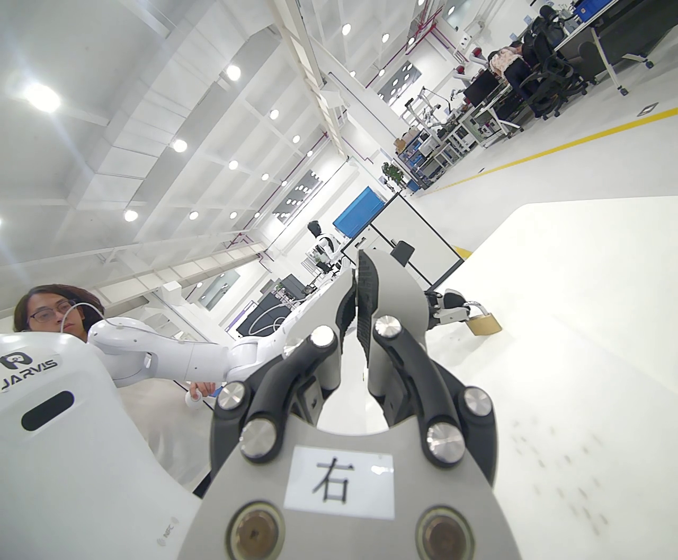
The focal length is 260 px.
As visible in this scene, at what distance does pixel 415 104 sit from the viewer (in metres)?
5.584

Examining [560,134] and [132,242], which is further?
[132,242]

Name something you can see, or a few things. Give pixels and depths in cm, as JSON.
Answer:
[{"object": "padlock", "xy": [483, 322], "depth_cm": 38.5}]

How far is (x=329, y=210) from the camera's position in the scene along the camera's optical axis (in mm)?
5715

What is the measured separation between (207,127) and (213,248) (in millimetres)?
2987

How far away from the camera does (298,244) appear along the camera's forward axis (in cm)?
560.5

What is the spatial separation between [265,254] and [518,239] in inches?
222.92

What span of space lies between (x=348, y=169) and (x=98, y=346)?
5.775 m

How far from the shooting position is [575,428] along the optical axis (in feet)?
0.694

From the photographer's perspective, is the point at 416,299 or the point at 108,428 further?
the point at 108,428

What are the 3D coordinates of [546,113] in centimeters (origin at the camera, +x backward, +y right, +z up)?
(-302.2, 256.8, 189.9)

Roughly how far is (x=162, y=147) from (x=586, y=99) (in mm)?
4762

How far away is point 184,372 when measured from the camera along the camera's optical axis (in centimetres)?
56.2

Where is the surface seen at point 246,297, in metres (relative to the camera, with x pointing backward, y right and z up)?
(-5.560, -2.104, -0.717)

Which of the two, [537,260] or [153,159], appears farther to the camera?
[153,159]

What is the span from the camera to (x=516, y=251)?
1.549ft

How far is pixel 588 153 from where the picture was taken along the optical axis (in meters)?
1.773

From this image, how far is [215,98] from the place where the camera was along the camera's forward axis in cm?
316.0
